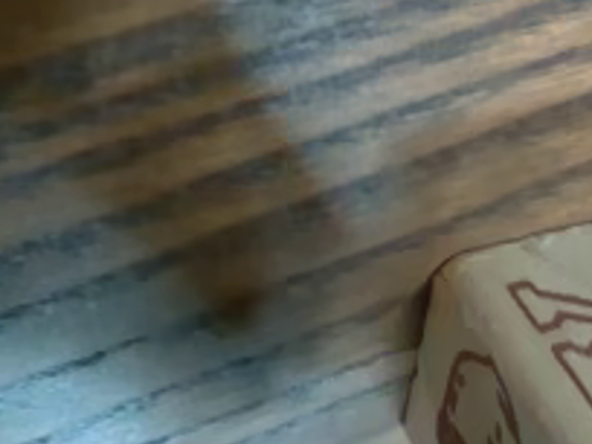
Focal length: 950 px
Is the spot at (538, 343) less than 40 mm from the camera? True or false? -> false
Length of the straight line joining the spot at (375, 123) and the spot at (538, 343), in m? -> Between the spot at (375, 123) and the spot at (538, 343), the distance is 0.027 m.
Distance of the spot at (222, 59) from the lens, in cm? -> Along the camera's viewing axis, the spot at (222, 59) is 7.1 cm out.
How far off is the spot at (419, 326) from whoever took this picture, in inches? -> The spot at (419, 326) sits 4.0 in from the camera.
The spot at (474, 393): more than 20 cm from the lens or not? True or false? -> false
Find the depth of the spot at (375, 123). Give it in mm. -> The spot at (375, 123) is at a depth of 81 mm.
